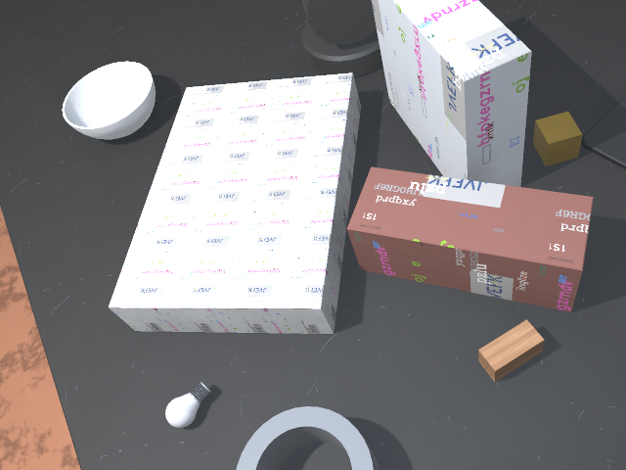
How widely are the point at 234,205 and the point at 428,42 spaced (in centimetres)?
24.5

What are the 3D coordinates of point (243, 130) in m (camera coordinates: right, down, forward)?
(-0.077, -0.116, 0.650)

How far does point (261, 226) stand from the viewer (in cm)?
56.8

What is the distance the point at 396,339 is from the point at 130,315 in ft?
0.838

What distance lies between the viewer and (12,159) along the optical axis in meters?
0.808

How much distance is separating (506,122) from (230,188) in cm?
27.9

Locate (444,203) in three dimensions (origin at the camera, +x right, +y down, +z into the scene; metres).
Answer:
(0.116, -0.028, 0.507)

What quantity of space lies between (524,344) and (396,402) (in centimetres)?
11.8

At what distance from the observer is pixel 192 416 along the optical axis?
51.9 centimetres

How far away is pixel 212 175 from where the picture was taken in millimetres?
622

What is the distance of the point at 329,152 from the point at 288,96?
10.6cm

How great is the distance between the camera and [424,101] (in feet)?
1.846

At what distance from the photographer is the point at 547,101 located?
2.100 ft

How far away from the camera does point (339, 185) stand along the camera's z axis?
584 mm

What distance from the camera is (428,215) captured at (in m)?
0.504

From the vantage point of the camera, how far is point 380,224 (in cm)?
51.1

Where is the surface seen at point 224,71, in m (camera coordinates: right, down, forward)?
(-0.121, -0.224, 0.806)
